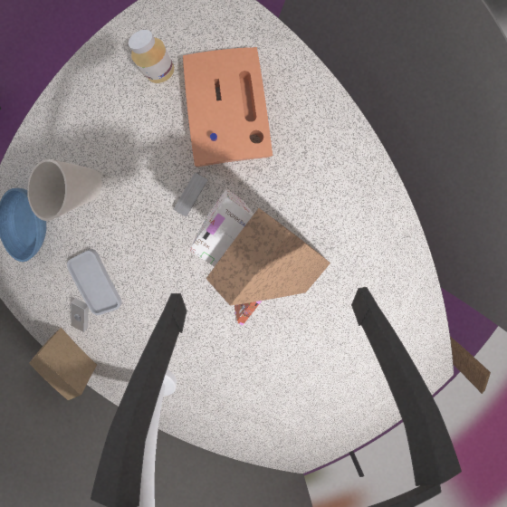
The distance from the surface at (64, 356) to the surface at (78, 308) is 13 centimeters.
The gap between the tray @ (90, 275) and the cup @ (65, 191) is 8 centimeters.
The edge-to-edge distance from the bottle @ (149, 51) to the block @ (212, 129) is 2 centimeters.
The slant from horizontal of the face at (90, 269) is 0°.
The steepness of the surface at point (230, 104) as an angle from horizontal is 0°.
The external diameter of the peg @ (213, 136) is 1 centimeter.
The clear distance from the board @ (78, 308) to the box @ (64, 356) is 6 centimeters.
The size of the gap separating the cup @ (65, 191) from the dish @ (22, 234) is 7 centimeters.
